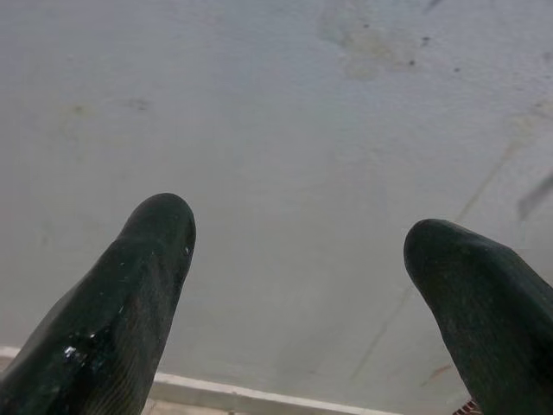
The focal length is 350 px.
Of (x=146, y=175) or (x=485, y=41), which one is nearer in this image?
(x=485, y=41)

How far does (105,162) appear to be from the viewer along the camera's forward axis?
0.462 meters

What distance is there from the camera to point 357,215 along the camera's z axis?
525 mm

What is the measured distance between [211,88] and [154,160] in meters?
0.125

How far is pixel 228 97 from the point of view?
422mm

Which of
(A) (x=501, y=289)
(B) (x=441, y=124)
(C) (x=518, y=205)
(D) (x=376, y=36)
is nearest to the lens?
(A) (x=501, y=289)

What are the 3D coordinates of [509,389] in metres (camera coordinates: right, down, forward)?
(0.042, 0.034, 0.063)

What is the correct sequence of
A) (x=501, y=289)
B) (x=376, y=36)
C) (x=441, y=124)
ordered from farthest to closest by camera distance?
(x=441, y=124)
(x=376, y=36)
(x=501, y=289)

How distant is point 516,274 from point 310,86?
0.385m

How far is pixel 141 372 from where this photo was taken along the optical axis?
6.8 cm

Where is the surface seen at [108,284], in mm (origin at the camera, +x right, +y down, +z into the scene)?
(-30, 14, 62)

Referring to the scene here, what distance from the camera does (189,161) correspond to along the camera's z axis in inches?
18.26

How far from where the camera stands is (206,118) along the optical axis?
0.435 m

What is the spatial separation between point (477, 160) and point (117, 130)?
1.576ft

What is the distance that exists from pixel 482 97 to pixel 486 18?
90 mm

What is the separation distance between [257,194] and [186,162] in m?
0.106

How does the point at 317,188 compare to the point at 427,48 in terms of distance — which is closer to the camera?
the point at 427,48

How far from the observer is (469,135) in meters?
0.462

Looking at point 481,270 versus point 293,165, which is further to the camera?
point 293,165

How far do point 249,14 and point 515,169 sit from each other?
416mm

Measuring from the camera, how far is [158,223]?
0.083m

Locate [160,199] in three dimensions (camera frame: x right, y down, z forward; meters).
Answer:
(-0.032, -0.001, 0.095)

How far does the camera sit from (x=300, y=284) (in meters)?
0.597
